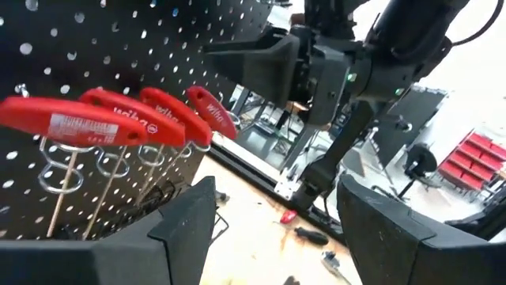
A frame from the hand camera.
L/R offset to the red-handled screwdriver at pixel (x=155, y=98):
9.4 centimeters to the left
side shift to align with the red handle at pixel (x=74, y=123):
11.5 centimeters to the left
the red-handled screwdriver at pixel (x=155, y=98) height off gripper centerline, wrist view:
1.8 centimeters up
